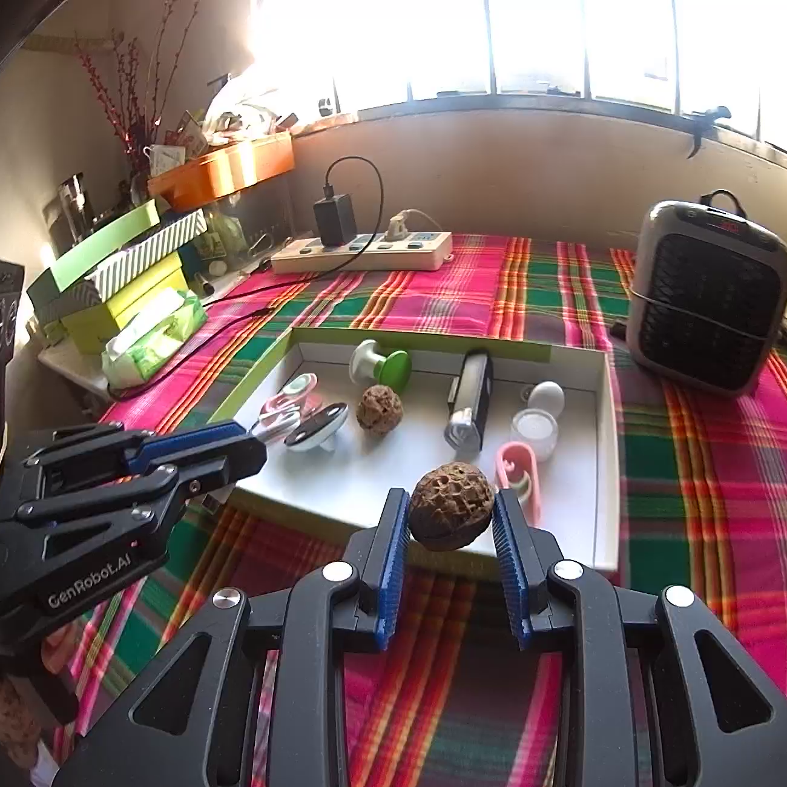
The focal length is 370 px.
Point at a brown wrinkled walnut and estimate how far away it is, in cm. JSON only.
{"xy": [451, 501], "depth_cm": 10.7}
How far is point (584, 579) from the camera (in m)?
0.07
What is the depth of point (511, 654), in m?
0.14
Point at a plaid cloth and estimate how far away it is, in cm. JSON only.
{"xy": [747, 501], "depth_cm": 17.1}
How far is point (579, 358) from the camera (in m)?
0.23
